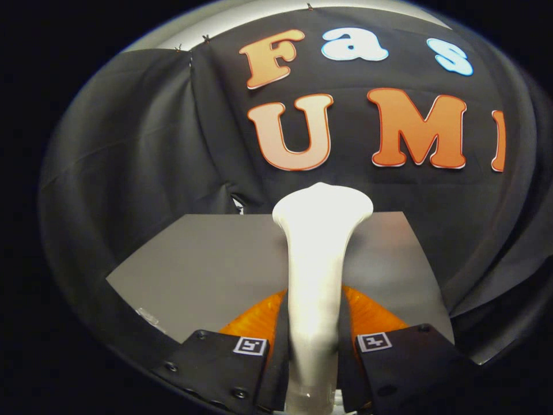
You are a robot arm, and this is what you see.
Query: From this vantage point, how far off is the surface at [409, 210], in mm?
Result: around 538 mm
Query: If I'm looking through this camera, how far away is the flat grey table at [199, 265], in mm?
Result: around 262 mm
Query: Which one is farther, camera-wise: the surface at [424, 184] or the surface at [167, 199]?
Result: the surface at [167, 199]
